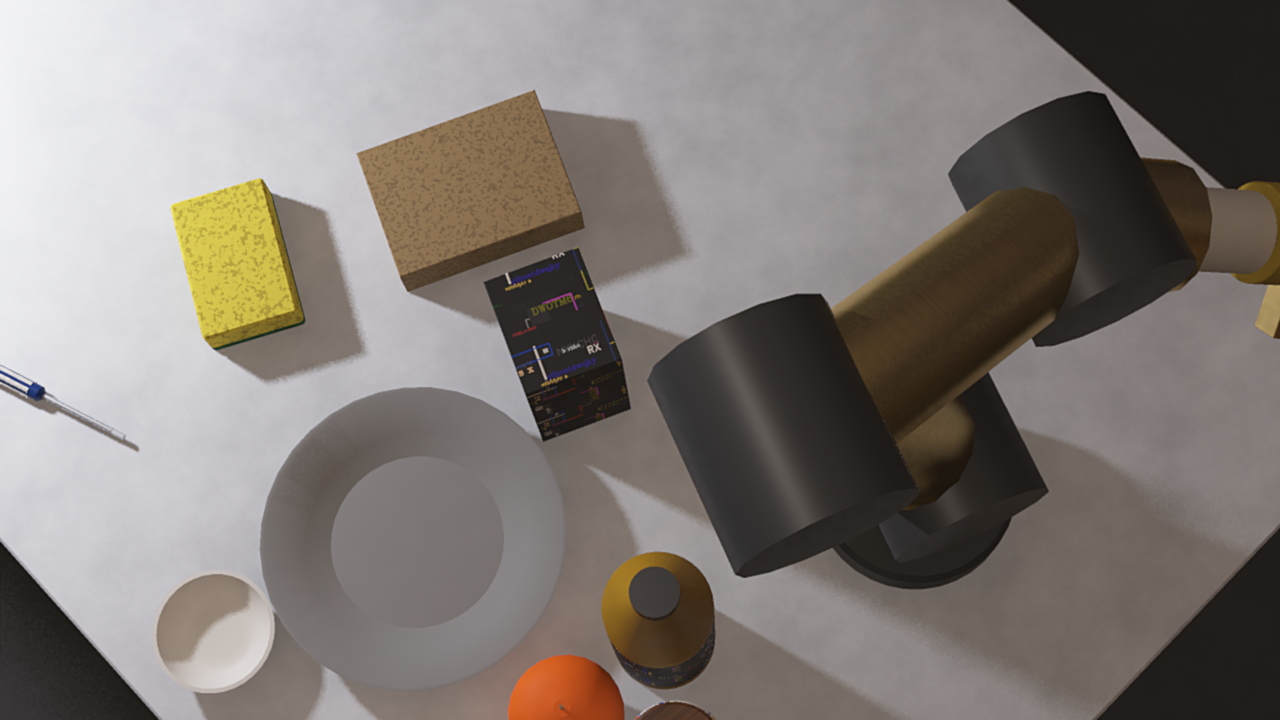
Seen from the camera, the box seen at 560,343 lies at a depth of 1.3 meters.
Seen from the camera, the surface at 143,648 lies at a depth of 1.3 meters.
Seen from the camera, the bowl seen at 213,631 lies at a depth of 1.3 meters.
